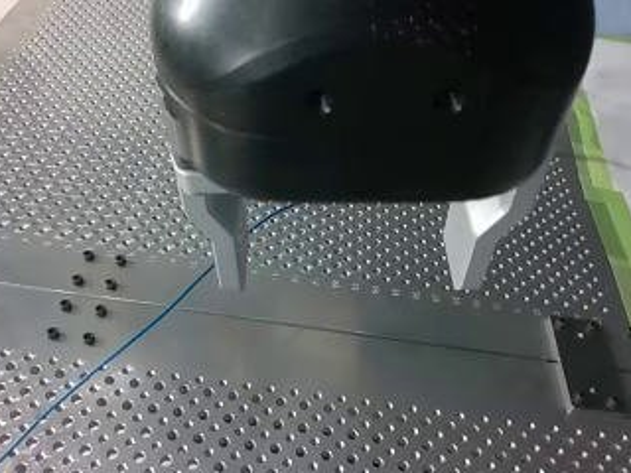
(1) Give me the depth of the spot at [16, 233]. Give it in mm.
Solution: Maybe 575 mm.
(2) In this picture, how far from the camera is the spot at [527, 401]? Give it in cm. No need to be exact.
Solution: Around 52 cm.
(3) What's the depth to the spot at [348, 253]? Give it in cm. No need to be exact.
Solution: Around 61 cm.
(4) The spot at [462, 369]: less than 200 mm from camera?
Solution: No.
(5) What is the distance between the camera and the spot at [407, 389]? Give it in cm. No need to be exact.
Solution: 51 cm or so.
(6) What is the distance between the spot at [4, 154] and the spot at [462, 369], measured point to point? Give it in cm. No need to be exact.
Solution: Close to 53 cm.
